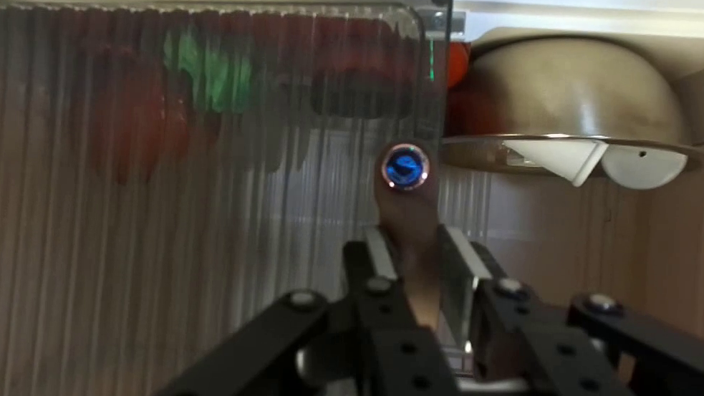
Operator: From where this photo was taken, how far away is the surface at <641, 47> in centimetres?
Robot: ~33.4 cm
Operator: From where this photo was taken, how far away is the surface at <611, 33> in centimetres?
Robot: ~21.7 cm
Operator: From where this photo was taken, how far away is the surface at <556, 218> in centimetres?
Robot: ~47.9 cm
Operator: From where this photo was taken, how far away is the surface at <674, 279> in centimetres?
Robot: ~41.8 cm
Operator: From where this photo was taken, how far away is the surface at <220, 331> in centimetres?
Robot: ~19.9 cm
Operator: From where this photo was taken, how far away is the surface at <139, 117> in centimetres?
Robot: ~20.3 cm
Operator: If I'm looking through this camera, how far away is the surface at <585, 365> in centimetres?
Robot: ~9.7 cm
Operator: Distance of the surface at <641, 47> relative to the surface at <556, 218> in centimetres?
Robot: ~18.1 cm
